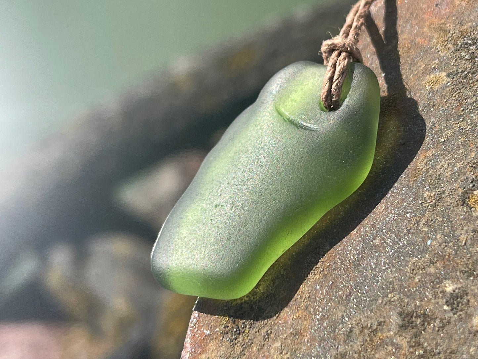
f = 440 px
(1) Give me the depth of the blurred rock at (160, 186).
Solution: Roughly 16.1 cm
